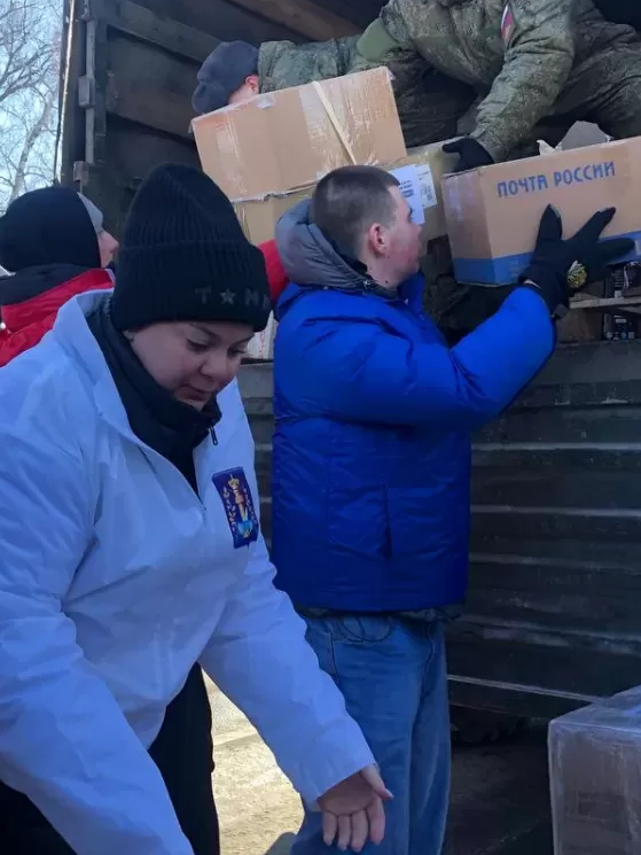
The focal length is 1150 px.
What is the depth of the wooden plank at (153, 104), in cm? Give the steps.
Endpoints: (105, 89), (191, 119)
True size ≈ 31.7 cm
Apparent size = √((191 - 105)² + (119 - 89)²) = 91 px
Depth = focal length × true size / apparent size = 1150 × 31.7 / 91 = 400.6 cm
